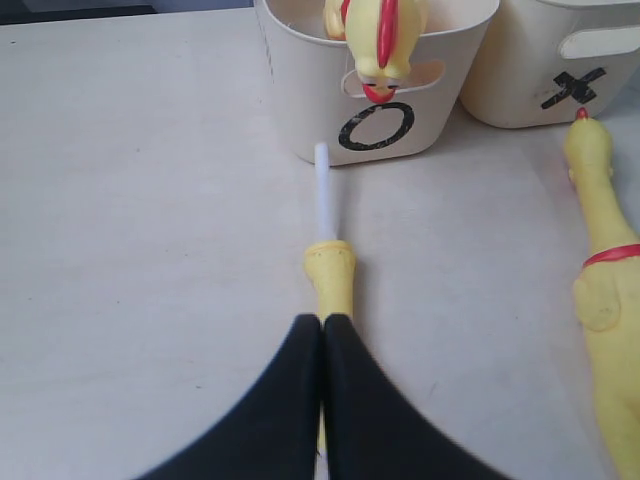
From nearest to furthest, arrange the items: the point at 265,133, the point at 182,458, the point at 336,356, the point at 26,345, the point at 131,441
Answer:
the point at 182,458 < the point at 336,356 < the point at 131,441 < the point at 26,345 < the point at 265,133

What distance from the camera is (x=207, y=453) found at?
6.4 centimetres

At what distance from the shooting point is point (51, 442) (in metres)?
0.317

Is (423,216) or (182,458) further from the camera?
(423,216)

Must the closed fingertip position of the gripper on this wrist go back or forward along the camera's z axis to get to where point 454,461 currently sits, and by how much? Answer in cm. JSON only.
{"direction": "back", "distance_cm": 5.7}

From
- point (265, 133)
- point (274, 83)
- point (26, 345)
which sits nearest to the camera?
point (26, 345)

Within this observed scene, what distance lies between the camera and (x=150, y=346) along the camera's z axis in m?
0.355

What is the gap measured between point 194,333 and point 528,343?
246 millimetres

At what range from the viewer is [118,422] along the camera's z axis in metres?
0.325

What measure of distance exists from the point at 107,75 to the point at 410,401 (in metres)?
0.430

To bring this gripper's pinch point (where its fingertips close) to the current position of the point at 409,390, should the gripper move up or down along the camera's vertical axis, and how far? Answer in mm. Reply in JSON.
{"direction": "down", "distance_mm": 88}

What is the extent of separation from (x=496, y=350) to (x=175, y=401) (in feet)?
0.755

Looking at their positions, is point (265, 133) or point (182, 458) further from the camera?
point (265, 133)

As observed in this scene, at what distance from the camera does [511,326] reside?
374 millimetres

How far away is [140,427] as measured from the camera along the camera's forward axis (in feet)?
1.064

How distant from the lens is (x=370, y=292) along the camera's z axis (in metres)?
0.386

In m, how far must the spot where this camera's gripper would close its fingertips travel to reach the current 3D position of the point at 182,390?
0.253

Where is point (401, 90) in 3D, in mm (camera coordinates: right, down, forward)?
(64, -98, 378)

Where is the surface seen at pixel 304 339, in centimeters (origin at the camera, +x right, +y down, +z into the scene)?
(-0.3, 2.5, 10.1)

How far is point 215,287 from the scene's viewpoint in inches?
15.06

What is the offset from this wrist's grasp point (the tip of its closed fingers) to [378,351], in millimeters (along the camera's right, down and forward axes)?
(42, 65, 239)

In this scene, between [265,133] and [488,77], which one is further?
[265,133]

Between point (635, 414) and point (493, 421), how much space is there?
84 mm

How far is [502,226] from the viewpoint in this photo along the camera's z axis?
0.427m

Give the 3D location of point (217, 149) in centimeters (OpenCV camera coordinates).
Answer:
(-9.5, -6.4, 46.4)

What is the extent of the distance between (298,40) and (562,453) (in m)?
0.325

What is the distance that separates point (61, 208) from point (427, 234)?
1.018 feet
